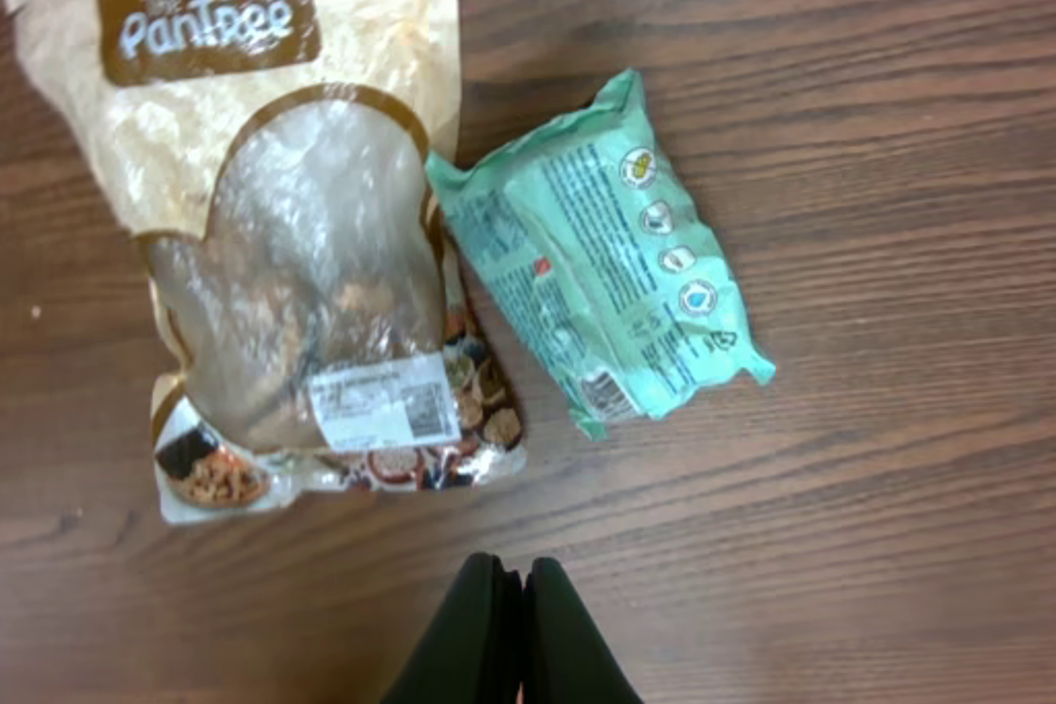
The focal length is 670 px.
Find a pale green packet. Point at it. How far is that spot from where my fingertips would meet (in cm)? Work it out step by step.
Where the fingertips would meet: at (506, 589), depth ≈ 9.5 cm
Pale green packet: at (586, 240), depth ≈ 21.8 cm
Forward = object depth − fingertip depth = 21.8 − 9.5 = 12.3 cm
Right of the fingertips ≈ 2.5 cm
Down from the fingertips ≈ -7.0 cm
Straight-line distance = √(forward² + right² + down²) = √(12.3² + 2.5² + (-7.0)²) = 14.4 cm
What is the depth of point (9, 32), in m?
0.235
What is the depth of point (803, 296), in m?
0.245
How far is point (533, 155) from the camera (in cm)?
20.5
